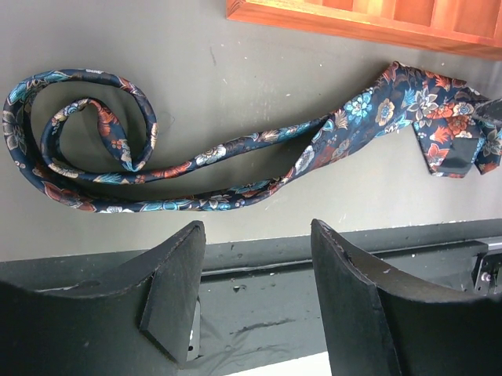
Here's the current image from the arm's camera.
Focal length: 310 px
fingertips → the long navy floral-print necktie	0.271 m.
